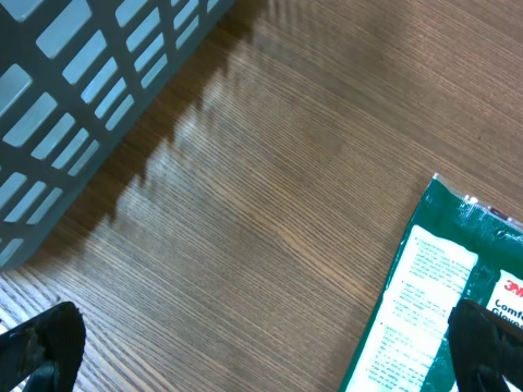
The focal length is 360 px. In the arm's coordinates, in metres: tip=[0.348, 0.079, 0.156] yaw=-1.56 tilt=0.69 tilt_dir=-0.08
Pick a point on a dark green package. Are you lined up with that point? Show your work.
Dark green package: at (472, 256)
Spot straight below the gripper: (251, 294)
Error right in the picture ≈ 0.165 m
Error up in the picture ≈ 0.029 m
Picture right, in the arm's axes = (cos(yaw), sin(yaw)) = (cos(-1.56), sin(-1.56)) = (0.011, -1.000)
Picture up, in the arm's axes = (-sin(yaw), cos(yaw)) = (1.000, 0.011)
Move = error right × picture right + error up × picture up = 0.165 × (0.011, -1.000) + 0.029 × (1.000, 0.011) = (0.031, -0.165) m
New position = tip + move = (0.348, 0.079) + (0.031, -0.165) = (0.379, -0.086) m
Distance to move = √(0.031² + (-0.165)²) = 0.168 m
Lined up (within 0.02 m)? 0.168 ≥ 0.02, so no
